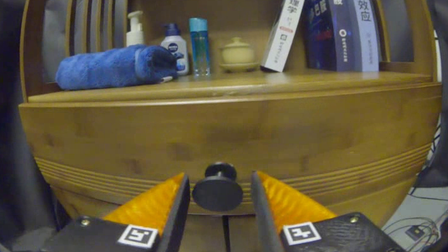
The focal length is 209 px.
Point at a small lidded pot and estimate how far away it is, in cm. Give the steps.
Location: (237, 55)
Endpoints: (221, 54), (254, 54)
Span in the image = 254 - 221 = 33 px
Physical span ~ 6.8 cm
Distance from the camera = focal length * physical span / span in the image = 209 * 6.8 / 33 = 43.1 cm
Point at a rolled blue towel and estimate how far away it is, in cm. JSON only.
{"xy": [114, 67], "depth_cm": 24.0}
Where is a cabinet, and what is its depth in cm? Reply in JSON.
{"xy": [217, 240], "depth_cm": 17.8}
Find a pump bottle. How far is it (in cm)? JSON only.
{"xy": [135, 29], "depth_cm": 44.4}
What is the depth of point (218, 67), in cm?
50.5
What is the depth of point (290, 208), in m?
0.092
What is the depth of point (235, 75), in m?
0.362
